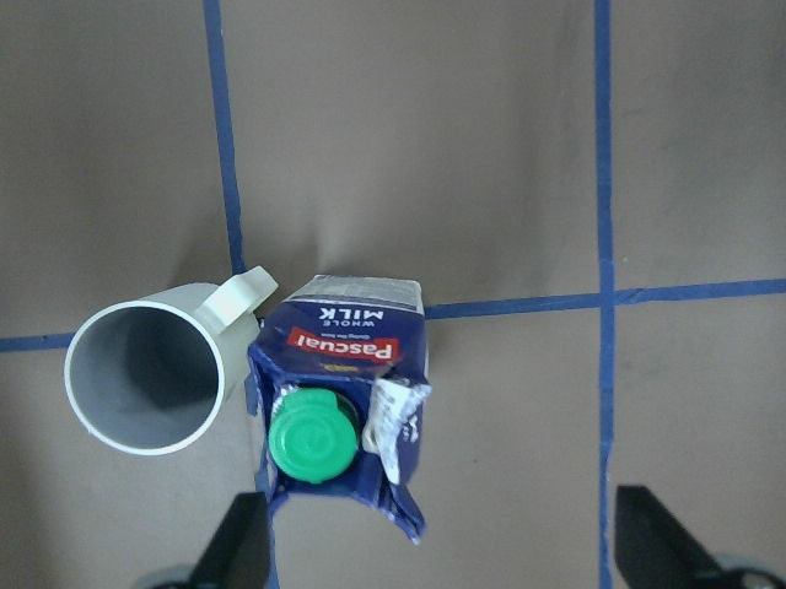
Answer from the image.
Is the left half of the image free of the cup?
[1] yes [2] no
2
Approaching the green cap at <312, 436> to sweep it over to the cup: come at it from the right or left, in camera terms?
[1] right [2] left
1
Suppose a radar at the camera lens pinged once. Would the echo off the cup arrive before the echo off the green cap at <312, 436>?
[1] no [2] yes
1
